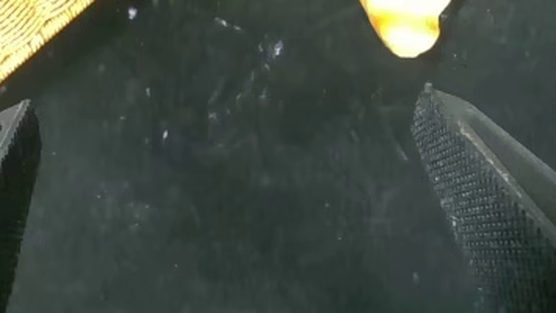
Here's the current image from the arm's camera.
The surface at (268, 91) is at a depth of 285 millimeters.
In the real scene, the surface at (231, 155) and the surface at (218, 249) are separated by 50 millimeters, point to point.
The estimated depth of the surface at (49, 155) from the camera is 273 millimeters.
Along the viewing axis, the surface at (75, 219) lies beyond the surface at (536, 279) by 177 millimeters.
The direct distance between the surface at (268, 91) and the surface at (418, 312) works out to 134 millimeters.
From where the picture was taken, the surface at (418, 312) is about 263 millimeters away.
